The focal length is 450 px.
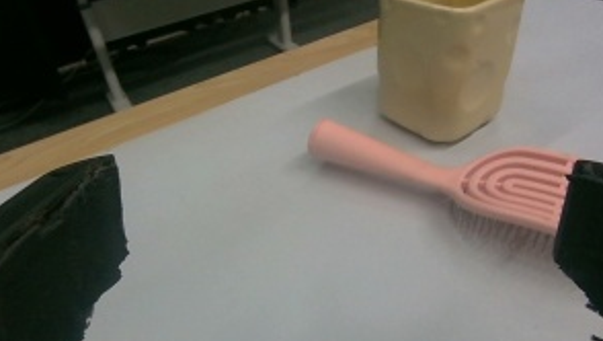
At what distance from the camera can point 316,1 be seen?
8.116ft

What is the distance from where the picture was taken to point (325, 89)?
0.438 m

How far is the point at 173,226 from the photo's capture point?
0.307 metres

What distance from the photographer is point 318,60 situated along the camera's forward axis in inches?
20.99

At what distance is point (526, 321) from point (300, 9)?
2.352 m

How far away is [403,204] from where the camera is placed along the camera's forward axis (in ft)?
1.009

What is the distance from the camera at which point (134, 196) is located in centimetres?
33.6

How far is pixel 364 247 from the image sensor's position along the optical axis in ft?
0.920

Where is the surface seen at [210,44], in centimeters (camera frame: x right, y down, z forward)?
(-43.1, -59.6, 208.5)

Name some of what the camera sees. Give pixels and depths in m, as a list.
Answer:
- hairbrush [446,175]: 0.291 m

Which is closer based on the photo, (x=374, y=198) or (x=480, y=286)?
(x=480, y=286)

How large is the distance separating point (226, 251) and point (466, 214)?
15.9 cm

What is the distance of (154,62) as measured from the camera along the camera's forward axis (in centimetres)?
197.3

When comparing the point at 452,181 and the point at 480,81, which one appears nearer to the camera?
the point at 452,181

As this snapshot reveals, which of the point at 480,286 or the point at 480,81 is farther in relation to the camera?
the point at 480,81

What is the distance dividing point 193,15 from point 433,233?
5.385ft

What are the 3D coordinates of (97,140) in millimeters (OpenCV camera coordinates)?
(-200, -29, 433)

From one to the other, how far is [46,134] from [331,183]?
5.183 feet
